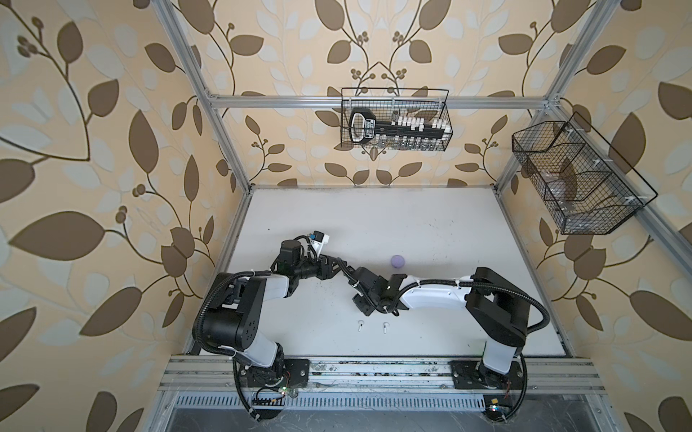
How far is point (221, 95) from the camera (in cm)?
93.6
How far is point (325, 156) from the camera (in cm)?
112.8
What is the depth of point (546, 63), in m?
0.84
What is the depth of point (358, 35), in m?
0.79
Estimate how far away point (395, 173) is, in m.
1.21
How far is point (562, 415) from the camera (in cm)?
69.0
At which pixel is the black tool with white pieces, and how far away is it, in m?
(364, 126), 0.847 m
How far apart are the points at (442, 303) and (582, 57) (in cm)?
86.9
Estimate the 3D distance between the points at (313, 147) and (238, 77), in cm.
34.8
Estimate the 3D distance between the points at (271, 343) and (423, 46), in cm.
94.0
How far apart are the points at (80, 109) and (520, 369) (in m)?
1.23
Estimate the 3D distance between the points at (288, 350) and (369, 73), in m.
0.92
